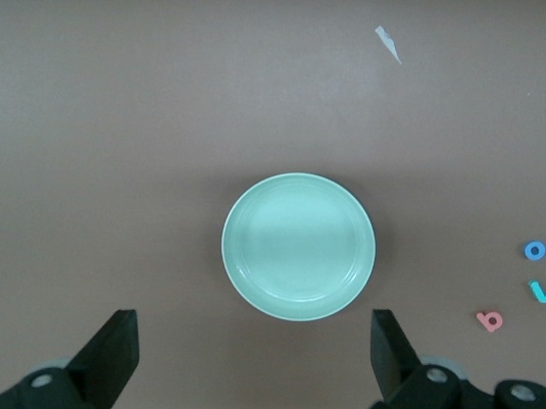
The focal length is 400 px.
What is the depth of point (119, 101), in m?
0.54
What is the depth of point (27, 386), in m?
0.10
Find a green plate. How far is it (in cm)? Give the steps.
Position in the image: (299, 240)
Endpoints: (221, 247), (375, 247)
Size in pixels = 375 - 221 = 154 px
Physical size ≈ 19.8 cm
Distance = focal length · physical size / size in pixels = 400 · 19.8 / 154 = 51.4 cm
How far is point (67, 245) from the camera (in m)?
0.57
